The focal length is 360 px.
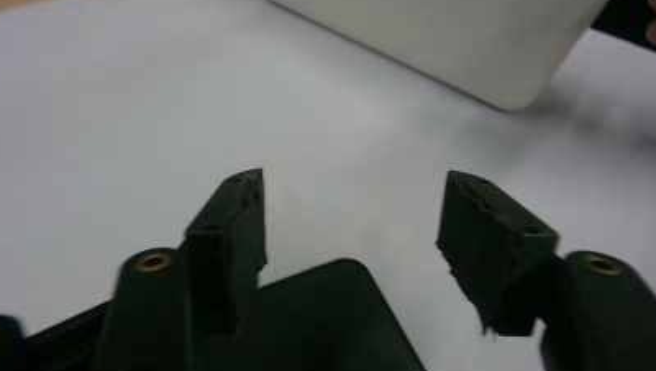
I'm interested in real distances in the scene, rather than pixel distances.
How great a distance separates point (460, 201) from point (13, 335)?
94 millimetres

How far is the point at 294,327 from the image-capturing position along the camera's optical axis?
140 millimetres

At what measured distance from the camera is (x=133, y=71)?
0.825 ft

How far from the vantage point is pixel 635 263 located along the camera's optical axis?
192 millimetres

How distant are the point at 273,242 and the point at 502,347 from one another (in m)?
0.113

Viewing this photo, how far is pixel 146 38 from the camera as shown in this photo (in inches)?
11.05

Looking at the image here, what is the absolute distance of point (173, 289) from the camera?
0.197ft

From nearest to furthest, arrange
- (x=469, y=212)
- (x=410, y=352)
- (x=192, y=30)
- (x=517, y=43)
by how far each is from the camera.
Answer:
(x=469, y=212) → (x=410, y=352) → (x=517, y=43) → (x=192, y=30)

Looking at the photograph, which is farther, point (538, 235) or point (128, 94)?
point (128, 94)

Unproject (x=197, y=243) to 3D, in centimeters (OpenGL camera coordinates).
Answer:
(-2.5, -1.1, -6.9)

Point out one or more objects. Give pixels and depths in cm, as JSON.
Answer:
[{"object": "case", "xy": [343, 325], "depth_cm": 14.3}]

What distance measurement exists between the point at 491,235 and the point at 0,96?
0.289m

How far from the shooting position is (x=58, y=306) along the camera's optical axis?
143 millimetres

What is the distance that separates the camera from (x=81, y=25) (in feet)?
0.929

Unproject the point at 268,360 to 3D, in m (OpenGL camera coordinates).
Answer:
(-0.022, -0.065, -0.131)

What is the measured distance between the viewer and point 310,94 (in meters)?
0.256

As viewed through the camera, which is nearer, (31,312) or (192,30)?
(31,312)

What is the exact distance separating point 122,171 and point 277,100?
0.356 feet
